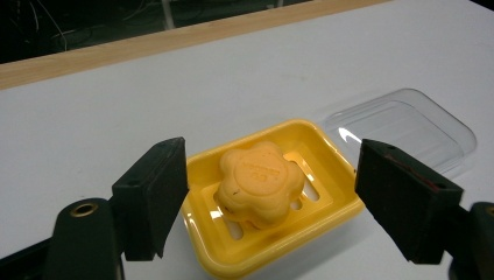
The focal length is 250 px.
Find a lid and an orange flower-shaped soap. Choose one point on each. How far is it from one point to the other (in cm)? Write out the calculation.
Lid: pixel (409, 124), depth: about 27.3 cm
Orange flower-shaped soap: pixel (260, 182), depth: about 17.2 cm
Difference across the image: about 17.4 cm
Depth difference = 27.3 - 17.2 = 10.1 cm
Straight-line distance = sqrt(difference across the image^2 + depth difference^2) = sqrt(17.4^2 + 10.1^2) = 20.1 cm
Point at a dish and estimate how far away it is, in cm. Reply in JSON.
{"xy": [326, 193], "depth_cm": 20.8}
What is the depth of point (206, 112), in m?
0.27
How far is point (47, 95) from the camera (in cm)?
28.2
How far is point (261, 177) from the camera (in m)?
0.17
